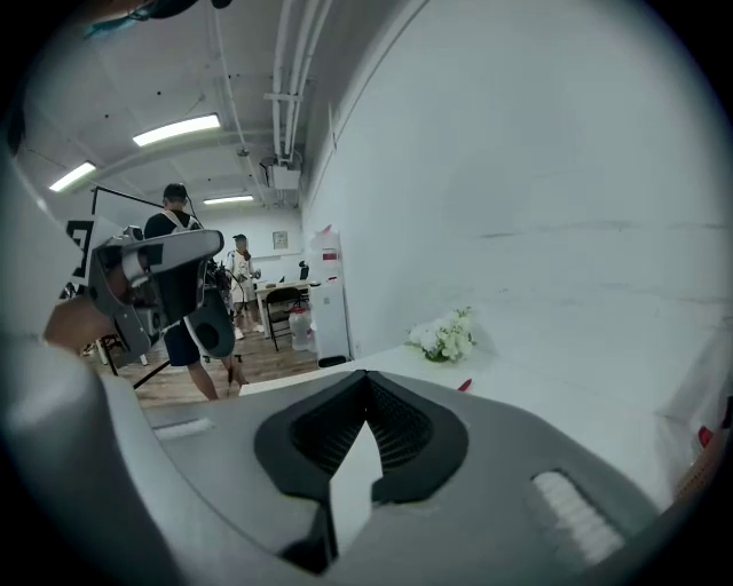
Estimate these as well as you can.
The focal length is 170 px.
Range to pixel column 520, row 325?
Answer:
31 cm.
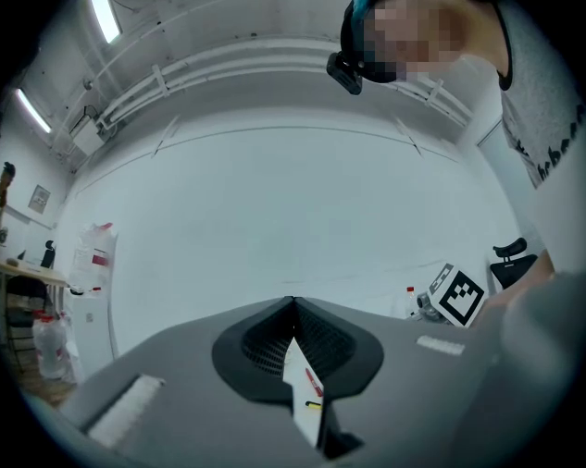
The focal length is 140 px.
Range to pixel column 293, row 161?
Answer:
79 cm.
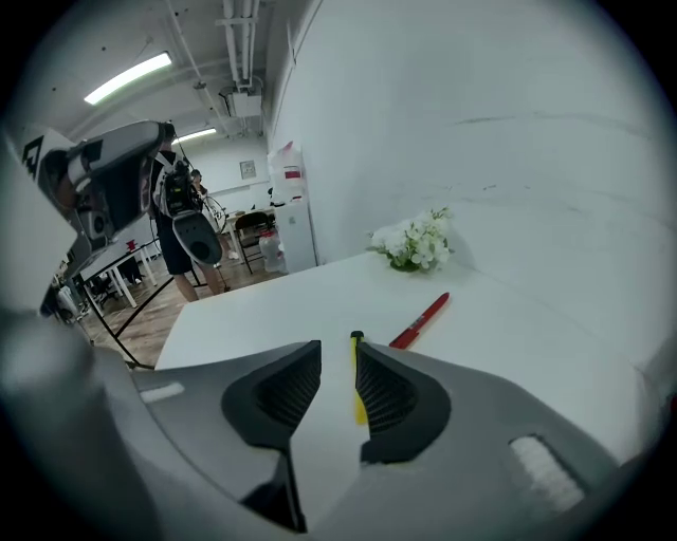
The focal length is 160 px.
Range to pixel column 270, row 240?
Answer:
185 cm.
